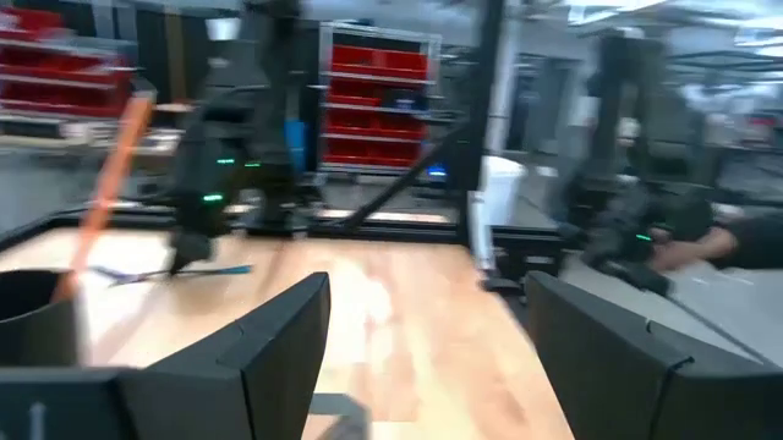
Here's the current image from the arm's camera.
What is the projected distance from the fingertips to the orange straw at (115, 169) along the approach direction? Approximately 15.2cm.
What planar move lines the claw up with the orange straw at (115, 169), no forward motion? Adjust 19.0cm left and 0.3cm up.
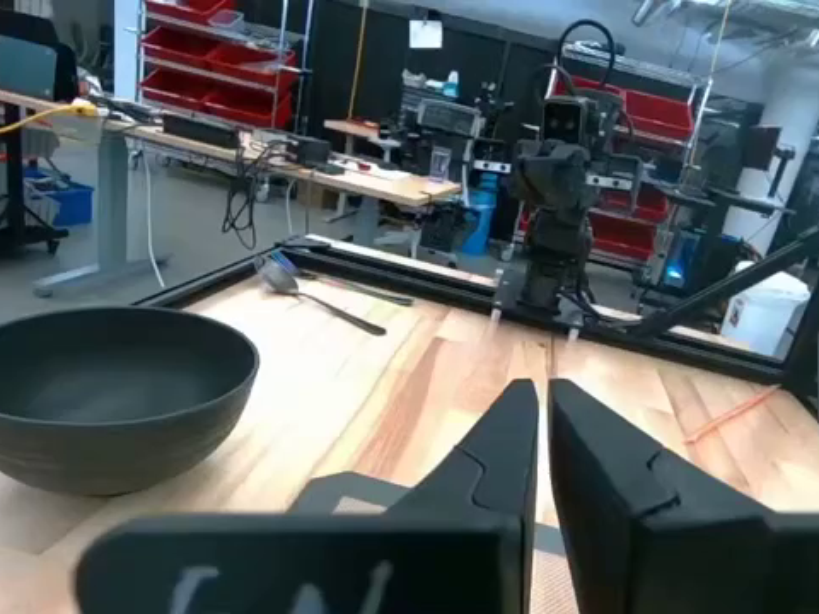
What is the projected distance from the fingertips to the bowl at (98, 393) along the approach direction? Approximately 22.9cm.
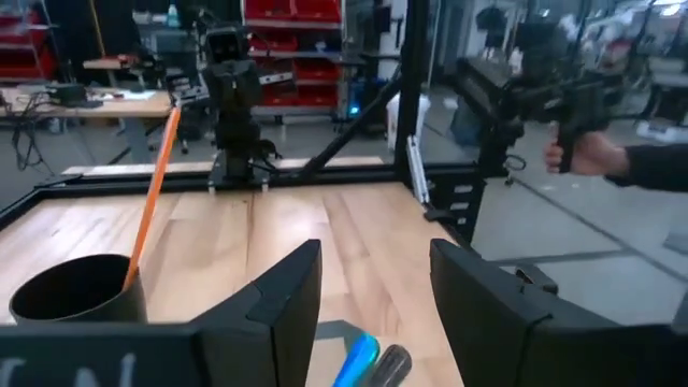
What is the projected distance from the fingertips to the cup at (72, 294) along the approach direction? Approximately 14.3cm.
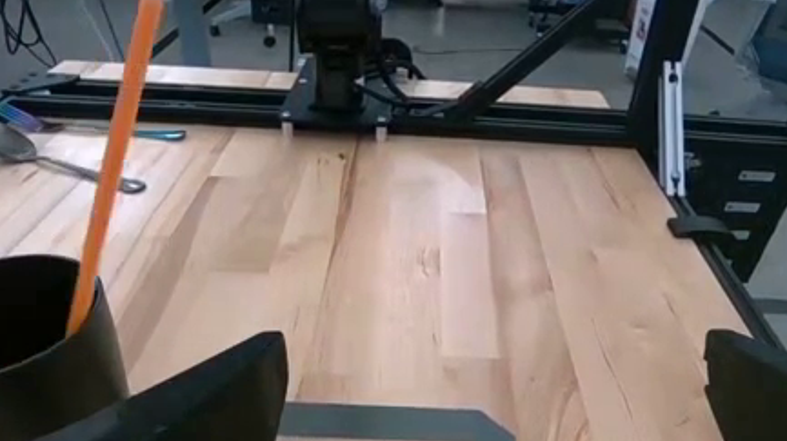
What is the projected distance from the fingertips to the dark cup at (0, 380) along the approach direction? Approximately 9.0cm.
